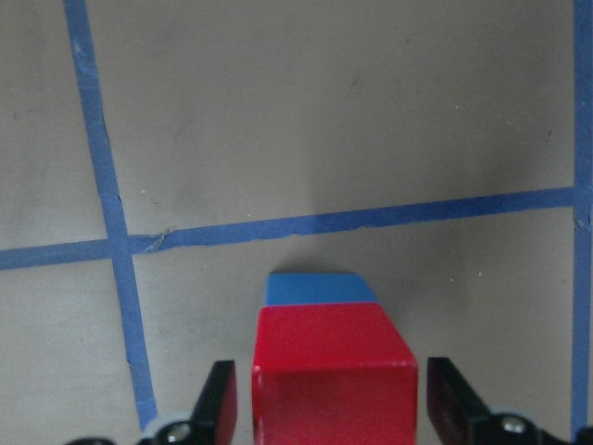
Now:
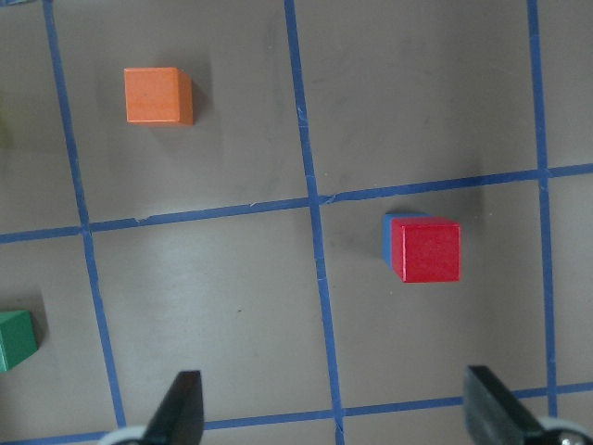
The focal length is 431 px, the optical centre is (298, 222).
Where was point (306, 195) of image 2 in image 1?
[102, 234]
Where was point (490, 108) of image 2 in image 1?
[485, 58]
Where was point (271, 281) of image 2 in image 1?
[42, 406]
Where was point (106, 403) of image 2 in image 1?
out of view
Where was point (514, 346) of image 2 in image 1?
out of view
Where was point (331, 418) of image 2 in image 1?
out of view
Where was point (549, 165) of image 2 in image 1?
out of view
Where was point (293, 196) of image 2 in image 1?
[75, 236]
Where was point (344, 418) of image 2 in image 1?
out of view
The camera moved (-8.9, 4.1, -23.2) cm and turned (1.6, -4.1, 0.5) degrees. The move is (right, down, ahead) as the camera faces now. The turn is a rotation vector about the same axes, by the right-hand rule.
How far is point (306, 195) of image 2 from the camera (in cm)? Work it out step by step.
Match in image 1: (102, 234)
Lens distortion: small
Without the rotation = (102, 234) rotated by (-1.6, 4.1, -0.5) degrees = (138, 247)
Parallax in x = 138 - 306 = -168 px
Pixels from centre = 138 - 298 = -160 px
Depth = (focal length * move right - pixels from centre * move ahead) / parallax = (431 * (-8.9) - (-160) * (-23.2)) / (-168) = (-3835.9 - 3712) / (-168) = -7547.9 / (-168) = 44.9 cm
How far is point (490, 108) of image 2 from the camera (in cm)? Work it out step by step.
Match in image 1: (485, 58)
Lens distortion: small
Without the rotation = (485, 58) rotated by (-1.6, 4.1, -0.5) degrees = (519, 64)
Parallax in y = 64 - 108 = -44 px
Pixels from centre = 64 - 222 = -158 px
Depth = (focal length * move down - pixels from centre * move ahead) / parallax = (431 * 4.1 - (-158) * (-23.2)) / (-44) = (1767.1 - 3665.6) / (-44) = -1898.5 / (-44) = 43.1 cm
